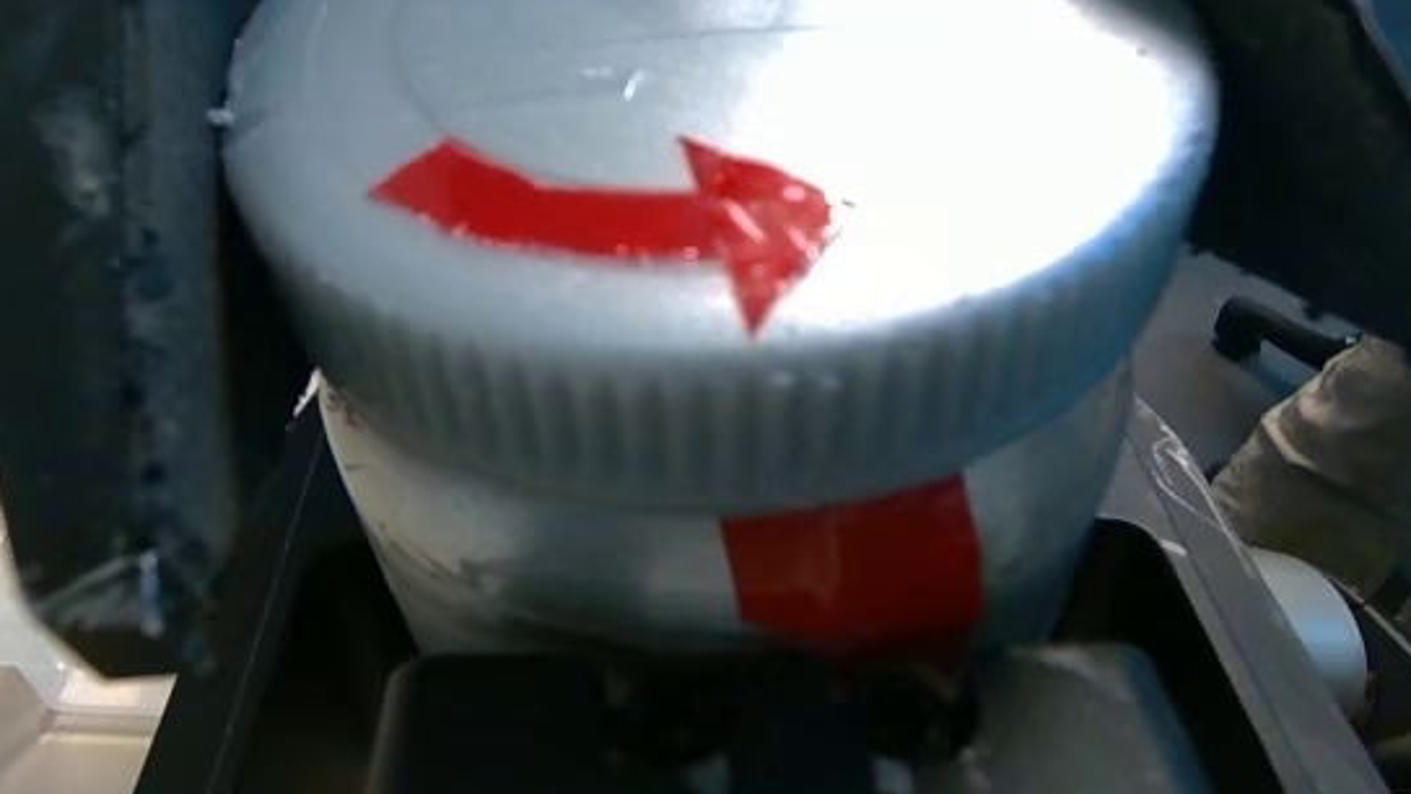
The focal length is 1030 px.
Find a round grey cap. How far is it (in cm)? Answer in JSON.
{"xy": [688, 167], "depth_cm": 5.9}
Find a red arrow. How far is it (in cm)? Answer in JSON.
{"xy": [753, 219], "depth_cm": 5.7}
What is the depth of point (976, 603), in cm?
6.6
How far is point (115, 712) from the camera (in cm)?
24.3
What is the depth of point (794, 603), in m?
0.06
